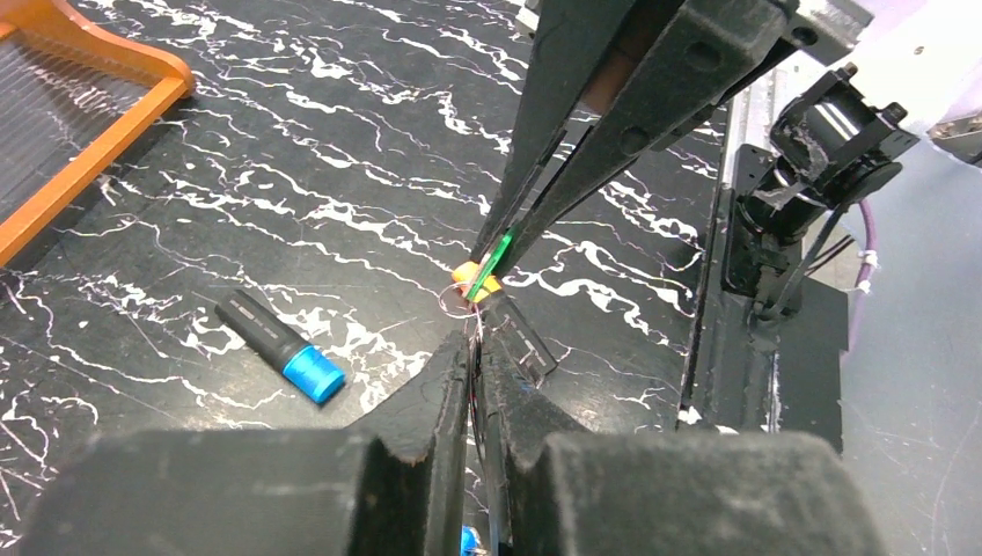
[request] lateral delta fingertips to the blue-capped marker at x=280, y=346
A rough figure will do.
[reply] Left 13 cm.
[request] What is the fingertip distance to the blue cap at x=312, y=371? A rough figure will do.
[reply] 22 cm.
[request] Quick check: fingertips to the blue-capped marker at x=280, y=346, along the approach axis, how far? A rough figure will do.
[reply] 10 cm.
